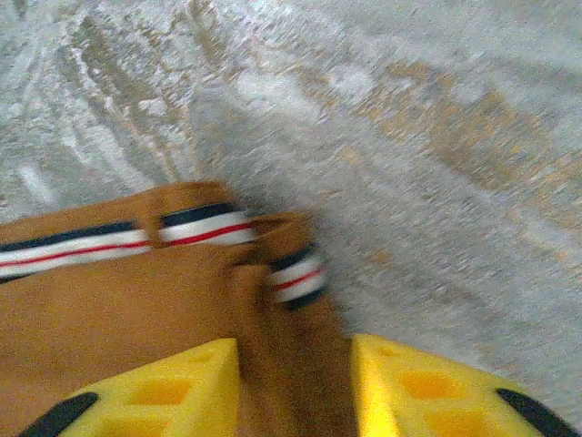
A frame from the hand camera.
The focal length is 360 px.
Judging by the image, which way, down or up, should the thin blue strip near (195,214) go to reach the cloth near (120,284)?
down
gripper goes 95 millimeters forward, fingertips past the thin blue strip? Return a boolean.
true
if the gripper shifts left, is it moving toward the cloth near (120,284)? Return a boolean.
true
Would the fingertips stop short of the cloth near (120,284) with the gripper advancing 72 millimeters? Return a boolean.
false
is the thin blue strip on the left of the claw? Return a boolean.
true
